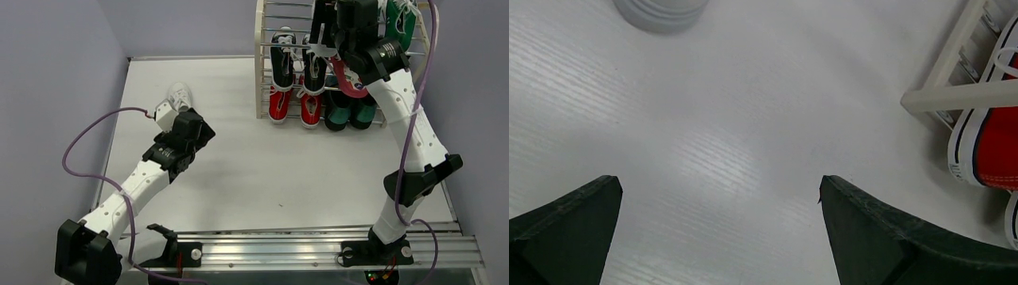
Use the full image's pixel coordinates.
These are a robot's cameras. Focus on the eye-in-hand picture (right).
- How much left-right adjustment before the fingers are lined up with the red shoe at 995,147? Answer in a sentence.
- The side-to-side move that centers the gripper on the red shoe at 995,147 is 0.229 meters to the right.
- The red shoe at 995,147: how far in front of the fingers, along the direction the hand points? Answer in a sentence.
- The forward distance from the fingertips along the tool axis to the red shoe at 995,147 is 0.111 meters.
